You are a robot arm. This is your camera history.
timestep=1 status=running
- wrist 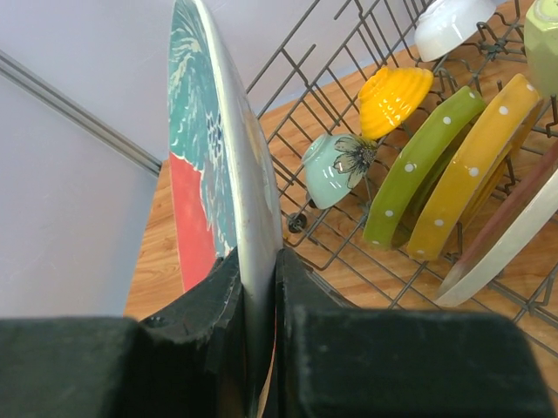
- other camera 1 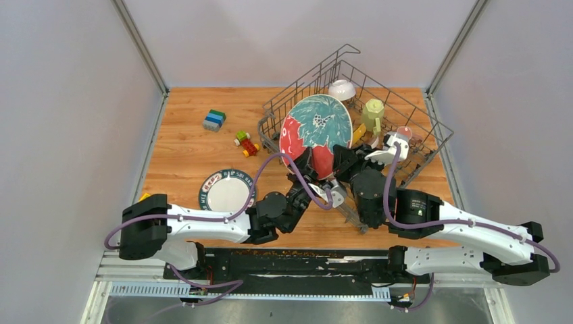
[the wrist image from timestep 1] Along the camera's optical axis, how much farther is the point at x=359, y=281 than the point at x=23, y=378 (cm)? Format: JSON {"answer_cm": 48.7}
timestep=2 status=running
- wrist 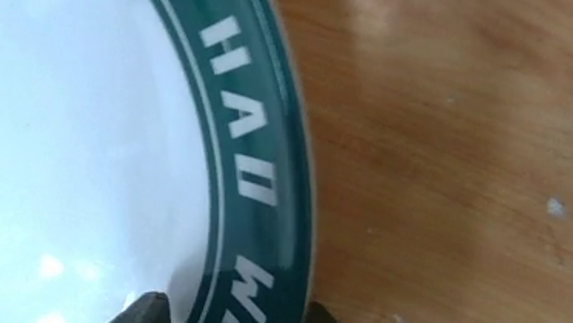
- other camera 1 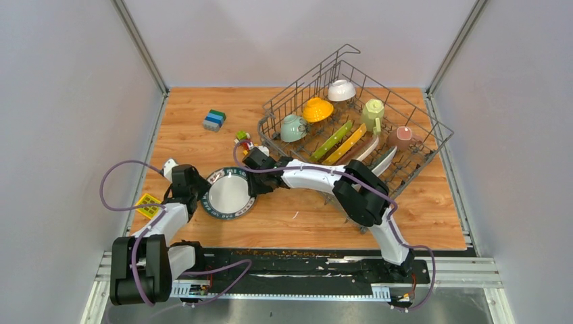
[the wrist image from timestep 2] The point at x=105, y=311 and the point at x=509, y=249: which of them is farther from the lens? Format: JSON {"answer": "point at x=105, y=311"}
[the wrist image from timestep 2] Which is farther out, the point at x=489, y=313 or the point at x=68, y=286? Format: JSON {"answer": "point at x=68, y=286"}
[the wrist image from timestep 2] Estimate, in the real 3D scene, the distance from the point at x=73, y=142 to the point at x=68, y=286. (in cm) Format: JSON {"answer_cm": 4.1}
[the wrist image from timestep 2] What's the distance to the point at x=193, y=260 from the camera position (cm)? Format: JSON {"answer_cm": 15.0}
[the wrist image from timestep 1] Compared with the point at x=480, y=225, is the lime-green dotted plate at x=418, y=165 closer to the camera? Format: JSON {"answer": true}
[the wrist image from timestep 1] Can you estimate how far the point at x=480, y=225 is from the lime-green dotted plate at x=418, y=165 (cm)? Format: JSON {"answer_cm": 18.4}
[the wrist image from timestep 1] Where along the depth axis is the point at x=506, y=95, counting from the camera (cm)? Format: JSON {"answer_cm": 28.1}
